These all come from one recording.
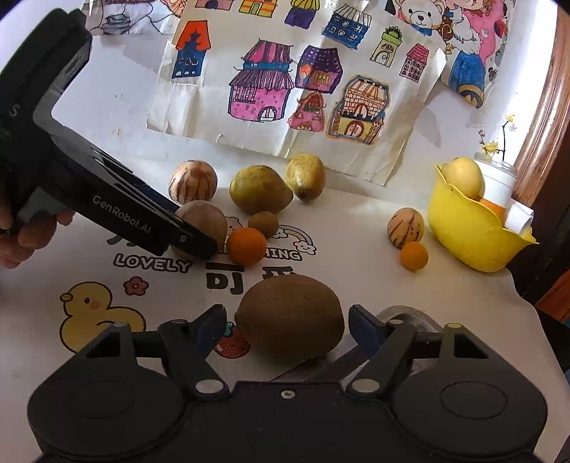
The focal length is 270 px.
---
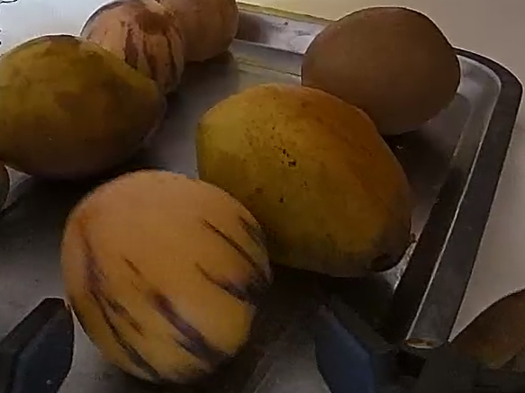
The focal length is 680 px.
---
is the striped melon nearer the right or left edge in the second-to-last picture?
Right
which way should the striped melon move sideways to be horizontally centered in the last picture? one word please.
Right
